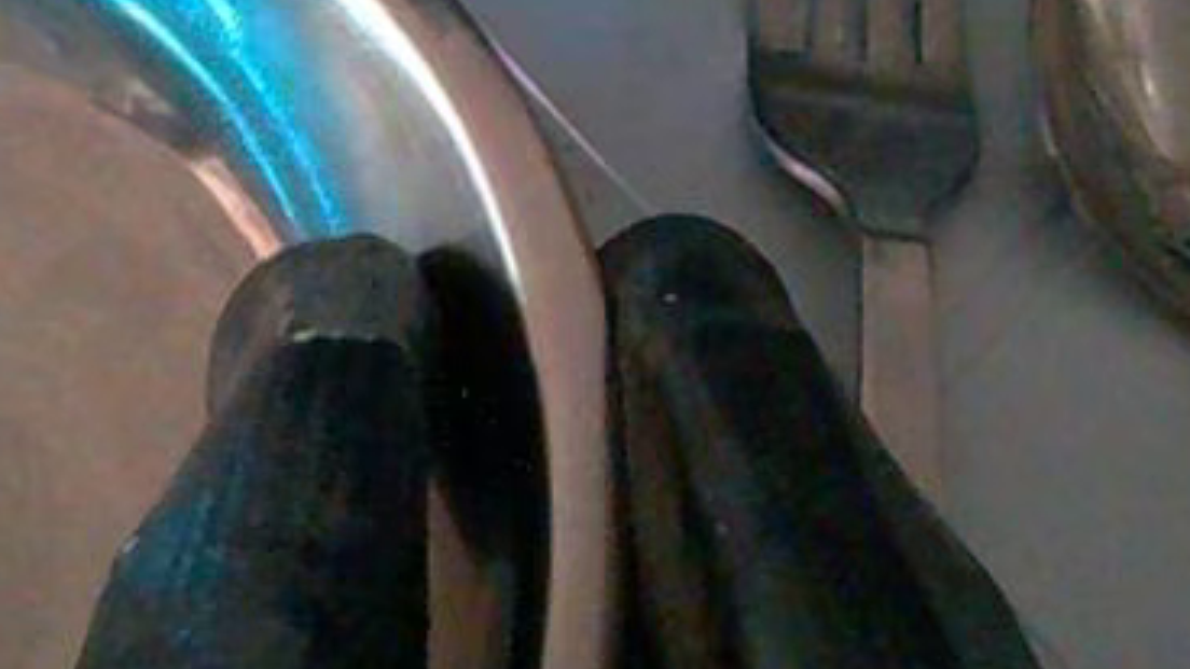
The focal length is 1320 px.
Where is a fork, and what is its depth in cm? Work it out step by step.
Position in the image: (861, 85)
Edges: (760, 127), (976, 112)
Apparent size = √((976 − 760)² + (127 − 112)²) = 217 px
Real size ≈ 2.0 cm
Distance from the camera = focal length × real size / apparent size = 1320 × 2.0 / 217 = 12.2 cm
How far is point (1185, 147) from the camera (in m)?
0.11
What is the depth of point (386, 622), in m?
0.06
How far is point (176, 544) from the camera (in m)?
0.07
